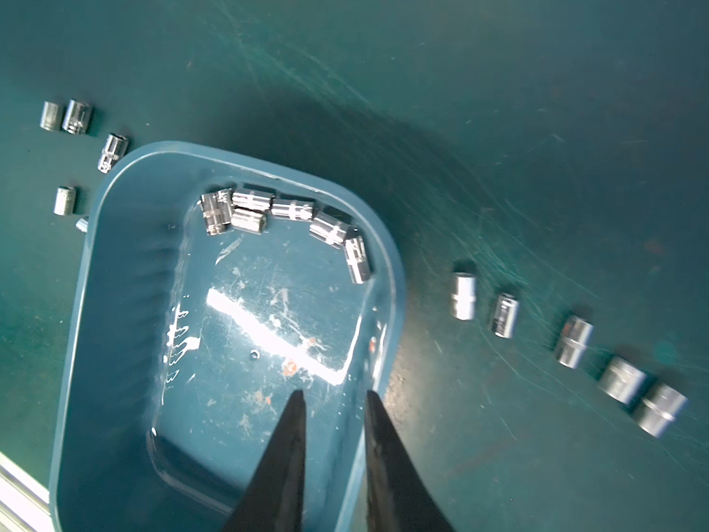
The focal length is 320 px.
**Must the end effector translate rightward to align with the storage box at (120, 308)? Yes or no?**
no

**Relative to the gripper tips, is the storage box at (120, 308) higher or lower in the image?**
In the image, the storage box at (120, 308) appears higher than the gripper tips.

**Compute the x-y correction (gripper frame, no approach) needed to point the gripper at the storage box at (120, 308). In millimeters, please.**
It's 123 millimeters to the left and 29 millimeters down.

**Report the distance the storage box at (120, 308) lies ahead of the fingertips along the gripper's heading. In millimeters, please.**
Still 88 millimeters.

